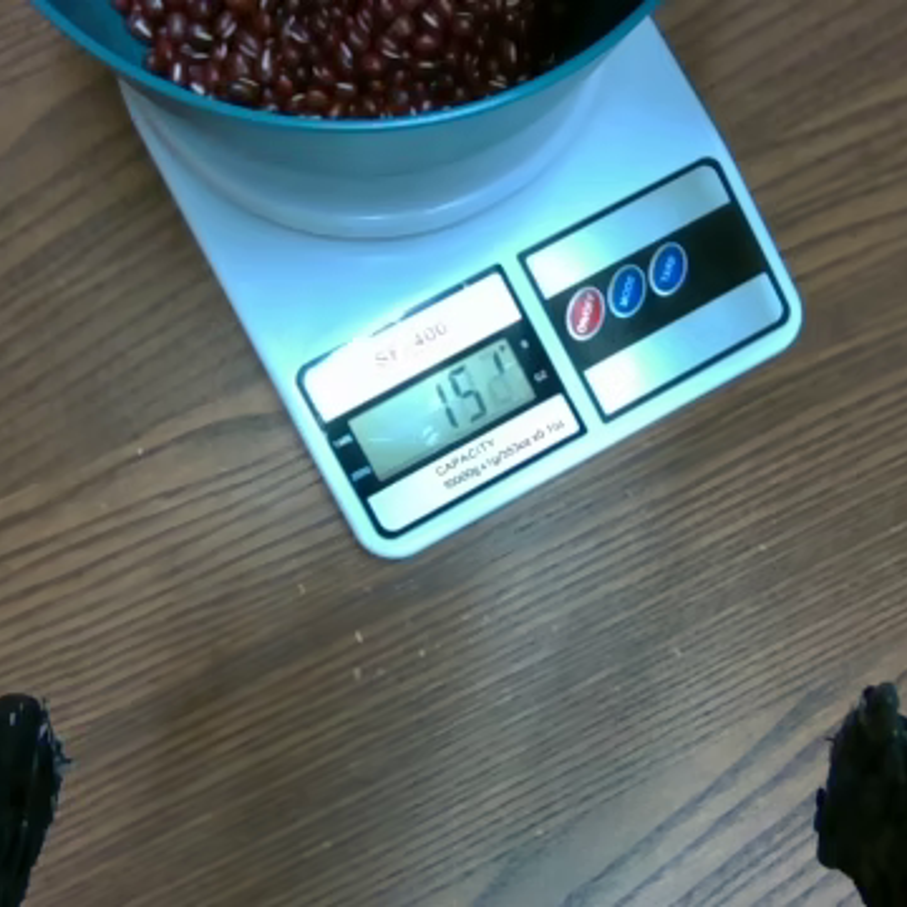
- Measure how far the white scale located at x=495, y=306 is from the gripper's fingertips.
[A] 95 millimeters
[B] 55 millimeters
[C] 32 millimeters
[D] 162 millimeters
- D
- Distance the end effector must still advance to come level with the display located at x=472, y=391?
[A] 250 millimeters
[B] 151 millimeters
- B
- Tell me if the tool tip is pointed at the display located at x=472, y=391 with no more than 30 millimeters of miss.
[A] No
[B] Yes
- B
